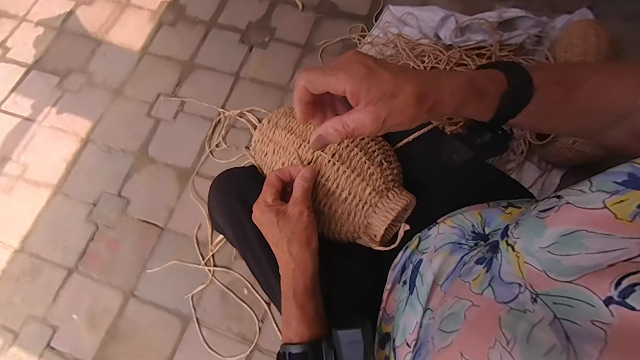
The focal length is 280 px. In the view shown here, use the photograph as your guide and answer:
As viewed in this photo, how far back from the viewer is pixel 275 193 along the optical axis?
1.007ft

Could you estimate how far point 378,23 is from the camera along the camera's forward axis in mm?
1138

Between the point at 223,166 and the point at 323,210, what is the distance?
2.252 feet

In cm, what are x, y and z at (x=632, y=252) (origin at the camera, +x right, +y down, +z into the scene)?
(20.2, 4.7, 18.1)

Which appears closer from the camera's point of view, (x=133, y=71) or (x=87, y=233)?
(x=87, y=233)

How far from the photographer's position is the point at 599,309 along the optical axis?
0.172 metres

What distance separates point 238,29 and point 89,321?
44.95 inches

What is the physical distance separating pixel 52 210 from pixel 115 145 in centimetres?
28.3

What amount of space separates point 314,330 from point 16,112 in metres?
1.433

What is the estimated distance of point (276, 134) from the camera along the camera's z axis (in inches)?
16.19

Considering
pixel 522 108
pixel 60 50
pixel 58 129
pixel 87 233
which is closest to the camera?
pixel 522 108

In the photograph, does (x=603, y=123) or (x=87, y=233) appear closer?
(x=603, y=123)

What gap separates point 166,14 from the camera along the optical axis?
1.178 metres

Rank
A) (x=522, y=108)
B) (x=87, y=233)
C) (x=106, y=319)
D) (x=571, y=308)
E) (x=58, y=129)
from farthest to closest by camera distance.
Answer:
1. (x=58, y=129)
2. (x=87, y=233)
3. (x=106, y=319)
4. (x=522, y=108)
5. (x=571, y=308)

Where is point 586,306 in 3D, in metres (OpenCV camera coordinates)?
(0.171, 0.081, 0.179)

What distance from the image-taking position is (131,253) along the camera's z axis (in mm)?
871

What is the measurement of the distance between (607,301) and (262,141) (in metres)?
0.393

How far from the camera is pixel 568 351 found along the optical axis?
0.531ft

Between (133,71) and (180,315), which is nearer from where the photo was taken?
(180,315)

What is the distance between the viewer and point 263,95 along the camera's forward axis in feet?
3.431

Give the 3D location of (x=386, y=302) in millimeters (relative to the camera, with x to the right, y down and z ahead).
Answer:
(77, 141, 322)

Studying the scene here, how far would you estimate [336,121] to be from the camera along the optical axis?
0.240 metres

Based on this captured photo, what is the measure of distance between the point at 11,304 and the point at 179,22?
3.713 feet
